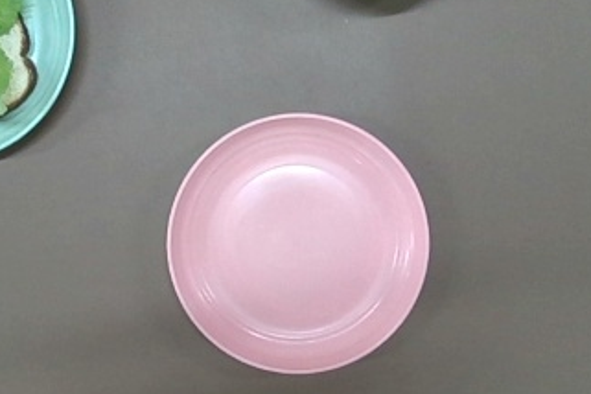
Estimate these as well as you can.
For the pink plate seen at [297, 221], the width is 19.8 centimetres.
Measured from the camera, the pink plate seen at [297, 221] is 55.9 centimetres away.
